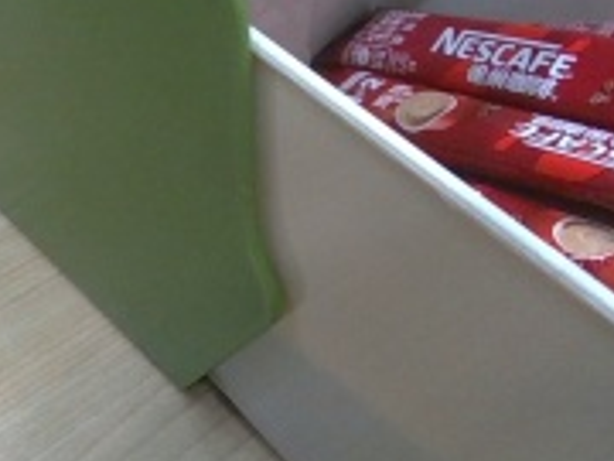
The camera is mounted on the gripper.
Of the spot at pixel x=434, y=370 and the spot at pixel x=11, y=56, the camera is farther from the spot at pixel x=11, y=56.
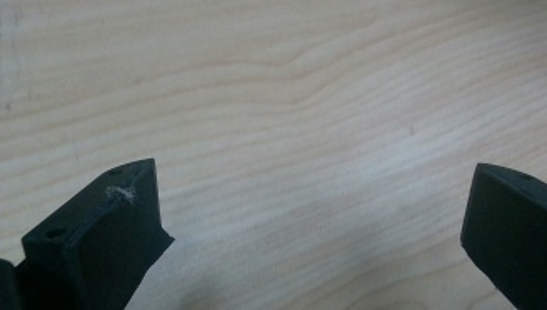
Of the spot at pixel x=189, y=302 and the spot at pixel x=29, y=184, the camera is farther from the spot at pixel x=29, y=184.
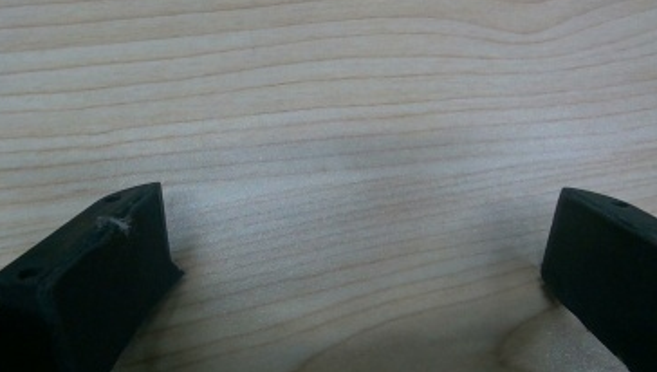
Of the spot at pixel x=116, y=280 and the spot at pixel x=351, y=118, the camera is farther from the spot at pixel x=351, y=118.
